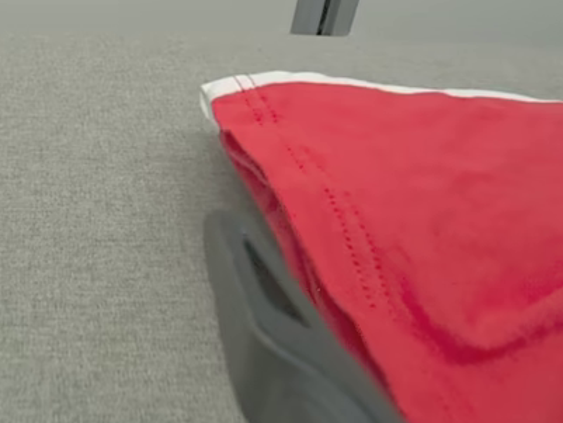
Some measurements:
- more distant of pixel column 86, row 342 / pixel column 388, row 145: Pixel column 388, row 145
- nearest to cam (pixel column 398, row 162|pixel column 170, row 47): Pixel column 398, row 162
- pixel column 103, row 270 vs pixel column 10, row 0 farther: Pixel column 10, row 0
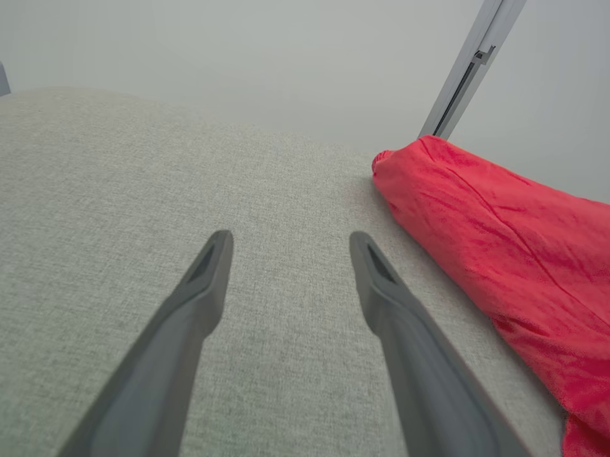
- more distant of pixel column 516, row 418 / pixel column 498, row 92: Pixel column 498, row 92
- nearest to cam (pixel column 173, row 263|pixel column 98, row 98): Pixel column 173, row 263
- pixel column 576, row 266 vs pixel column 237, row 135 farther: Pixel column 237, row 135
